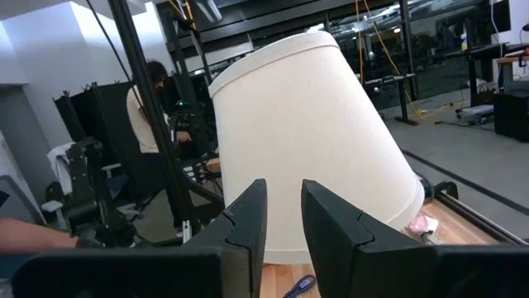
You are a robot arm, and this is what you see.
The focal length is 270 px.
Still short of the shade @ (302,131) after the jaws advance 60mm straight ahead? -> yes
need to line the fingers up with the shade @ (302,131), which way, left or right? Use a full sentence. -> With the gripper as reference, the shade @ (302,131) sits to the right.
